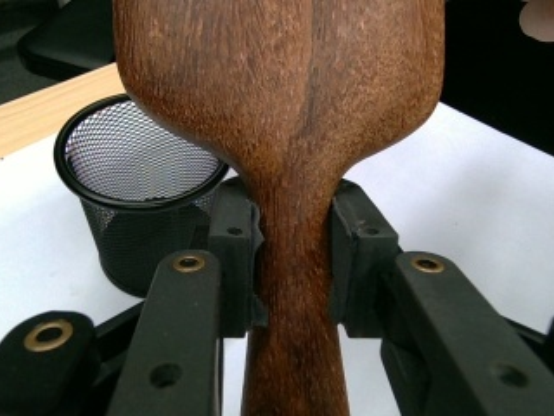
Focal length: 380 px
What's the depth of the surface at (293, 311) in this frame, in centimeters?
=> I'd estimate 8.4 cm.
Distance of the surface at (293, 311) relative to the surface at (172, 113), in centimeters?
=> That's roughly 5.1 cm.
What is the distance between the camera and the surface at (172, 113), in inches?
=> The surface at (172, 113) sits about 3.2 in away.
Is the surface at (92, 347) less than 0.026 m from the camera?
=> no
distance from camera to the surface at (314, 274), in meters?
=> It's 0.087 m away.
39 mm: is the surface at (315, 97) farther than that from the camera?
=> yes
